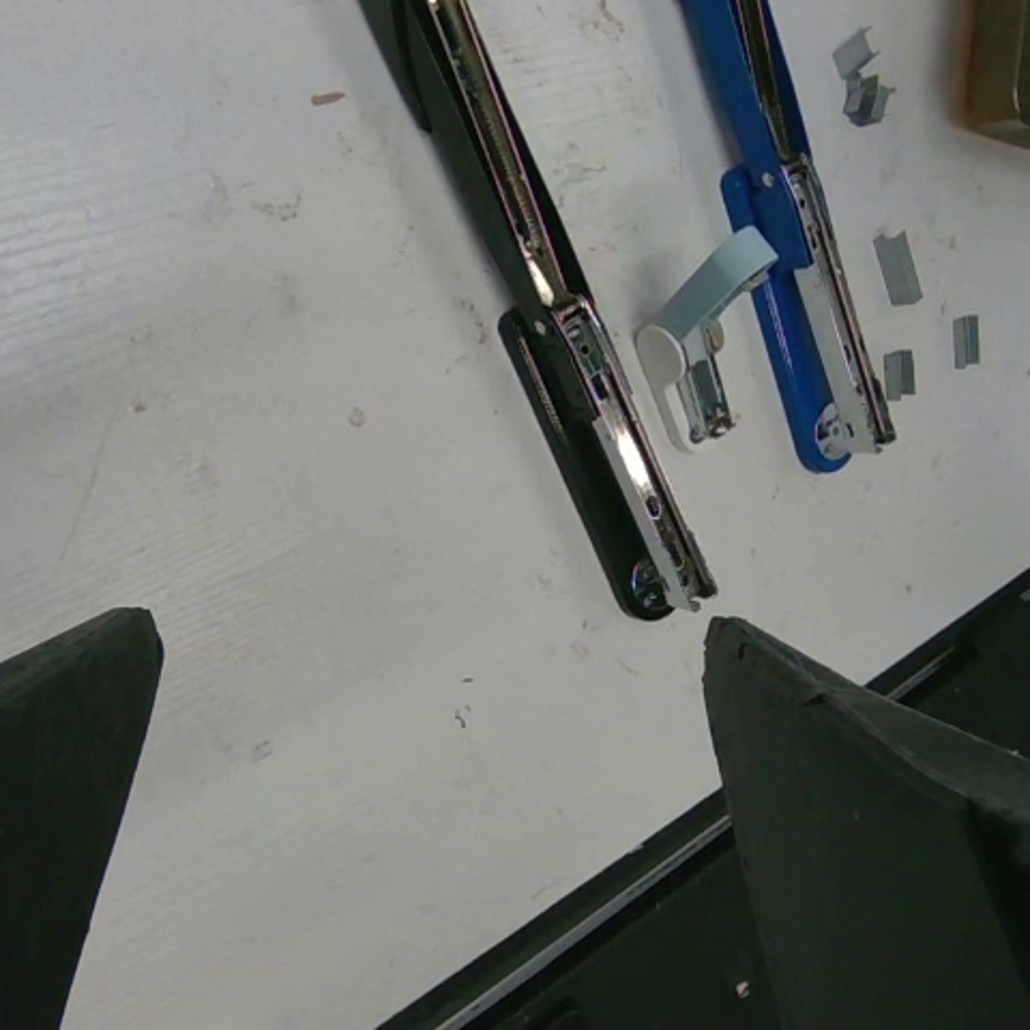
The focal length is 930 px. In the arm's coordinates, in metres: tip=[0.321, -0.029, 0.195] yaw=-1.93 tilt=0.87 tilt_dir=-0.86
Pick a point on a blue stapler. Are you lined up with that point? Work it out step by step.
Blue stapler: at (835, 402)
Spot straight below the gripper: (176, 500)
Error right in the picture ≈ 0.300 m
Error up in the picture ≈ 0.031 m
Picture right, in the arm's axes = (cos(yaw), sin(yaw)) = (cos(-1.93), sin(-1.93)) = (-0.352, -0.936)
Picture up, in the arm's axes = (-sin(yaw), cos(yaw)) = (0.936, -0.352)
Move = error right · picture right + error up · picture up = 0.300 · (-0.352, -0.936) + 0.031 · (0.936, -0.352) = (-0.077, -0.292) m
New position = tip + move = (0.321, -0.029) + (-0.077, -0.292) = (0.244, -0.321) m
Length of the move = √((-0.077)² + (-0.292)²) = 0.302 m
Lined up (within 0.02 m)? 0.302 ≥ 0.02, so no
